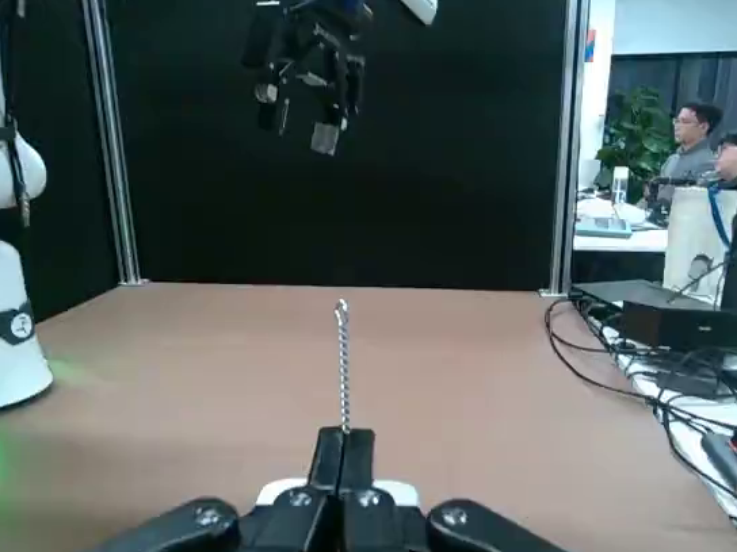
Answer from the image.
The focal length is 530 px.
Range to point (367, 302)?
About 130.5 cm from the camera.
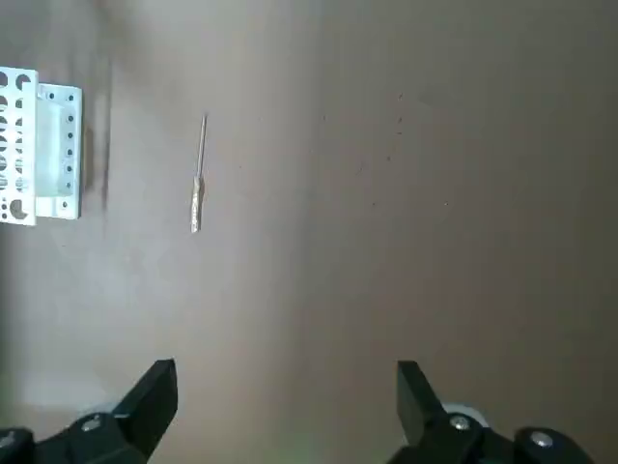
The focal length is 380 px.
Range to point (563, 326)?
About 59.0 cm from the camera.
